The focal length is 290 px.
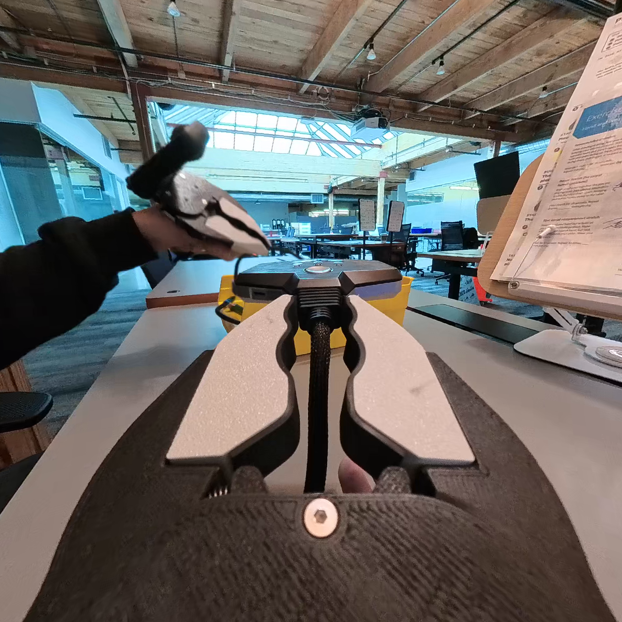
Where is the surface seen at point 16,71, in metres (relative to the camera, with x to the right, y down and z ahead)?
(-3.730, -3.039, 3.871)

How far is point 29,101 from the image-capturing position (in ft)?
13.248

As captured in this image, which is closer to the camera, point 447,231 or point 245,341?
point 245,341

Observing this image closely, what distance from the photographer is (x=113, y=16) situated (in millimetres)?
3263

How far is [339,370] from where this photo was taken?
379mm

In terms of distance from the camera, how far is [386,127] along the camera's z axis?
4.992 metres

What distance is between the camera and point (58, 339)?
2.751 meters

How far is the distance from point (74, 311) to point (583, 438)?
22.24 inches

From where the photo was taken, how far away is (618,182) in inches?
13.12

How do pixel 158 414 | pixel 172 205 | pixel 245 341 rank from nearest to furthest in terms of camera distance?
1. pixel 158 414
2. pixel 245 341
3. pixel 172 205

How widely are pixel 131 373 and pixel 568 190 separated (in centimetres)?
63.4

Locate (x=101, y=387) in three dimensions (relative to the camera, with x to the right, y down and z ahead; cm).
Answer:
(-25.2, 9.4, 35.4)

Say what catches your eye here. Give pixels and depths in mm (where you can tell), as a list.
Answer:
- grey desk (533, 438)
- flat black switch (317, 272): 162 mm
- braided black HDMI cable (318, 401)

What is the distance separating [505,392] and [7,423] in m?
0.596

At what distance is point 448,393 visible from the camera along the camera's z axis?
0.252 ft

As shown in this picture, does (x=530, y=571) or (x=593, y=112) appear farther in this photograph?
(x=593, y=112)

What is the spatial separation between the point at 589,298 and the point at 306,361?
341 mm

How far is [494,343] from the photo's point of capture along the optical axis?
0.455 m
